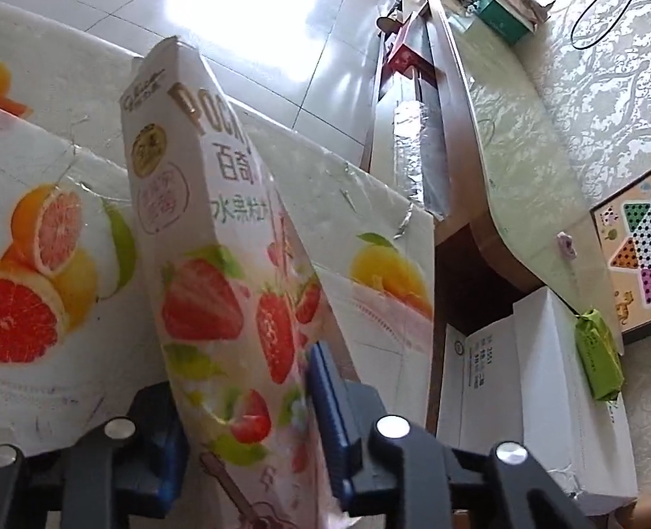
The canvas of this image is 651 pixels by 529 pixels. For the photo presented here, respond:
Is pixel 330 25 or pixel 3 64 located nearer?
pixel 3 64

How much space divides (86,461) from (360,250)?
16.2 cm

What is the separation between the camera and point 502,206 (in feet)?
1.451

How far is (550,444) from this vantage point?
0.310 meters

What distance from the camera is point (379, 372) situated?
17.4 centimetres

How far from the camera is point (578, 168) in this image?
812mm

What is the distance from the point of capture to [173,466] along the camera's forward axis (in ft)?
0.232

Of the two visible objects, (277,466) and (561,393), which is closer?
(277,466)

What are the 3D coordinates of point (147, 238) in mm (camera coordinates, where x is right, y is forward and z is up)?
(-41, 86, 6)

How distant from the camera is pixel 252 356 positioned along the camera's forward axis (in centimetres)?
8.6

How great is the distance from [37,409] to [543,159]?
787 millimetres

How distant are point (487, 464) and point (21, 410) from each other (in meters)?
0.130

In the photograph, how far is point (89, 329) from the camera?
0.384ft

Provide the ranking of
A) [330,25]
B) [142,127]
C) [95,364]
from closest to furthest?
[142,127] < [95,364] < [330,25]

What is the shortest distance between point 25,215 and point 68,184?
23mm

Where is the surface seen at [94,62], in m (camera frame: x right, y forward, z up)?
(-0.118, 0.167, 0.108)

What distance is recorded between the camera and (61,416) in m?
0.099

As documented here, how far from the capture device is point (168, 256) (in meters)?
0.084

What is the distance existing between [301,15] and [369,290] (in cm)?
149.0

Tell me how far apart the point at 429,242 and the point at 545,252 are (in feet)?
1.019

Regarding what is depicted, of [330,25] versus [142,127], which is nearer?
[142,127]

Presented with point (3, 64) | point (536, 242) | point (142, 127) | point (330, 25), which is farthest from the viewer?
point (330, 25)

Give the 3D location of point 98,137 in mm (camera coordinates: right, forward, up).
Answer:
(-98, 150, 56)
